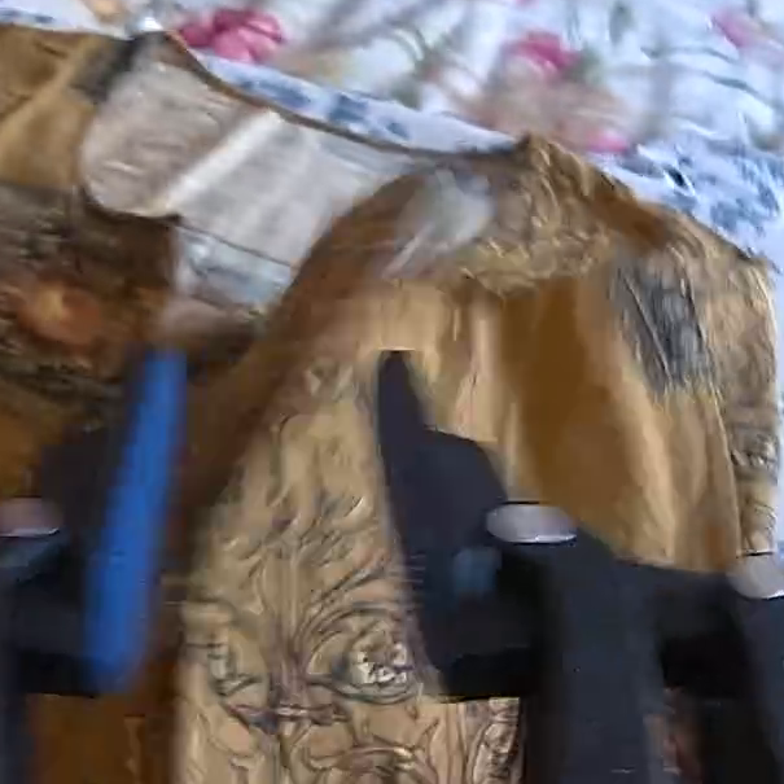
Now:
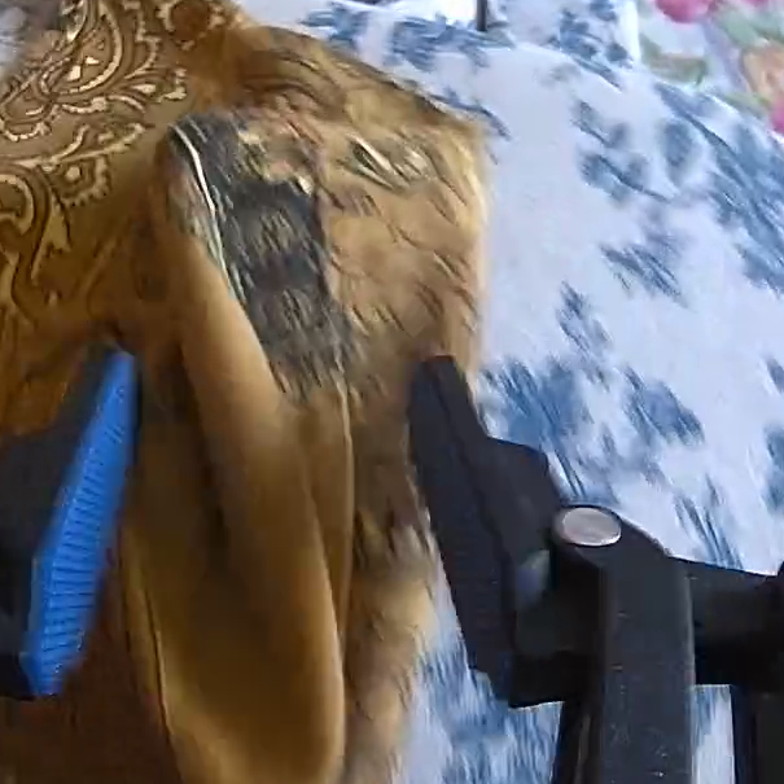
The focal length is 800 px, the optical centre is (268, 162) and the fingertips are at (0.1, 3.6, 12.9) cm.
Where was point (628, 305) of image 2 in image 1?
out of view
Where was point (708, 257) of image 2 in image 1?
out of view
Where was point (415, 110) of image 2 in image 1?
[735, 256]
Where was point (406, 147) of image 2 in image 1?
[745, 275]
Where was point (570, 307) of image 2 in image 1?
out of view
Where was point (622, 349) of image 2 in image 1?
out of view
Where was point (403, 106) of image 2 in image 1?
[730, 253]
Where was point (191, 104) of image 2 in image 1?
[613, 246]
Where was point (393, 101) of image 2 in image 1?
[725, 250]
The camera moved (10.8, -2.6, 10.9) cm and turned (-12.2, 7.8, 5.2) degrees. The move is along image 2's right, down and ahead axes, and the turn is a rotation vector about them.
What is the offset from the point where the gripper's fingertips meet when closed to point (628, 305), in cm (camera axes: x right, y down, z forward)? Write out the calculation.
Same point in image 1: out of view, so can't triangulate
Depth by eye ≈ 15.7 cm
Right of the camera ≈ 7.7 cm
Down from the camera ≈ 3.1 cm
Offset = (right, down, depth) - fingertips = (7.7, 3.1, 15.7) - (0.1, 3.6, 12.9) = (7.6, -0.5, 2.8) cm
Between the fingers? no
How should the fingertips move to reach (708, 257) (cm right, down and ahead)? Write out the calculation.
Same point in image 1: out of view, so can't triangulate
Depth by eye ≈ 16.4 cm
Right of the camera ≈ 10.2 cm
Down from the camera ≈ 2.2 cm
Offset = (right, down, depth) - fingertips = (10.2, 2.2, 16.4) - (0.1, 3.6, 12.9) = (10.1, -1.4, 3.5) cm
Between the fingers? no
